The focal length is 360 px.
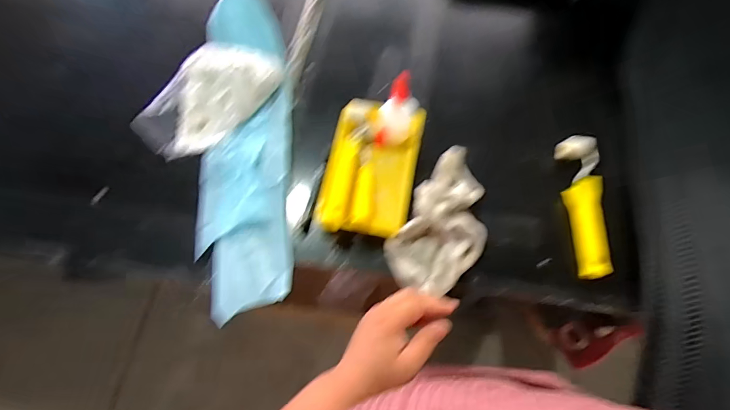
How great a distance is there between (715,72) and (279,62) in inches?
27.08

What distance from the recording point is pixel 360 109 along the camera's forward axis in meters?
0.554

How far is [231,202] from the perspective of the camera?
0.529 m

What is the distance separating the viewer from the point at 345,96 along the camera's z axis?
0.633 m

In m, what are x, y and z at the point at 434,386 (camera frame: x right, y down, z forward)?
(0.056, 0.147, 0.295)

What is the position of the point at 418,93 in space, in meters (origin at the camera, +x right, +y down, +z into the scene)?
(0.094, -0.196, 0.638)

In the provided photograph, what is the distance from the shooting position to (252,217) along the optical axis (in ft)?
1.707

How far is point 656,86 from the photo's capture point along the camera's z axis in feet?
1.904

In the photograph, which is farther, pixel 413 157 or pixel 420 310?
pixel 413 157

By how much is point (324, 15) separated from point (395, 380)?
62.8 cm

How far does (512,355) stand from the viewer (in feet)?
3.755

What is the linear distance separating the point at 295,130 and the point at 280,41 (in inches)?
6.89

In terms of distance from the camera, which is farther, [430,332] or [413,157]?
[413,157]

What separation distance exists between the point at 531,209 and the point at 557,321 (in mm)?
729

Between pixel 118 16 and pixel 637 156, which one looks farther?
pixel 118 16

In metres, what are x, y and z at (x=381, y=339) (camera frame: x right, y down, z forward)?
(0.016, 0.133, 0.358)

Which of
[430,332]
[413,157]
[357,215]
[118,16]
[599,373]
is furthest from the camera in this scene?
[599,373]

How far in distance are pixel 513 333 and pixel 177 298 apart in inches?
48.37

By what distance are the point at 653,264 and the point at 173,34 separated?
92.4 cm

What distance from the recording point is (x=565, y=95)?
0.647 metres

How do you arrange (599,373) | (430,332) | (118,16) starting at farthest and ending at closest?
(599,373), (118,16), (430,332)

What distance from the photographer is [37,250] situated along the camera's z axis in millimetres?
562

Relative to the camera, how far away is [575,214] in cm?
51.1
